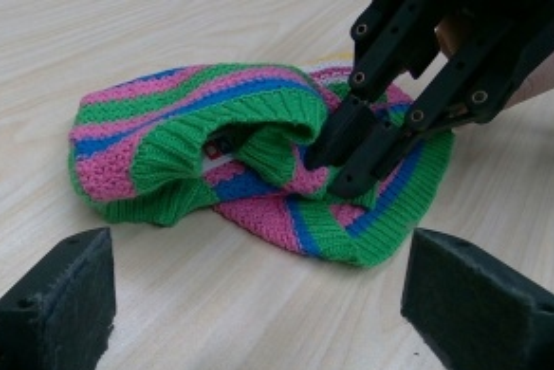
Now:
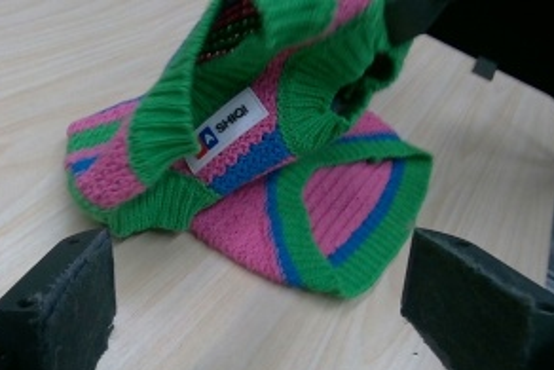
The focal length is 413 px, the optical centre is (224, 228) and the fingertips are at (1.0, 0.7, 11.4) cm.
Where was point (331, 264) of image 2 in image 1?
[349, 234]
